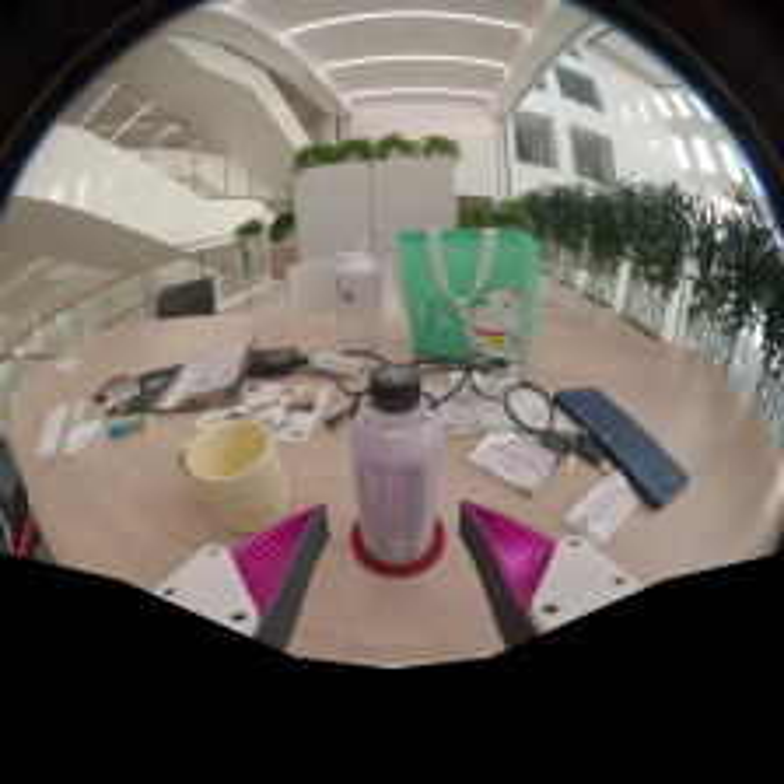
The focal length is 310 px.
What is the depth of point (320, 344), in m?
0.707
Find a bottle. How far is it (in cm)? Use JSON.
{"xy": [397, 439], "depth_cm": 17.5}
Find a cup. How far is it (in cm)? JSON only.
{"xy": [250, 491], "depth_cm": 24.0}
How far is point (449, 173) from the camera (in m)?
2.290
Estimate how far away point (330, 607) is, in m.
0.201
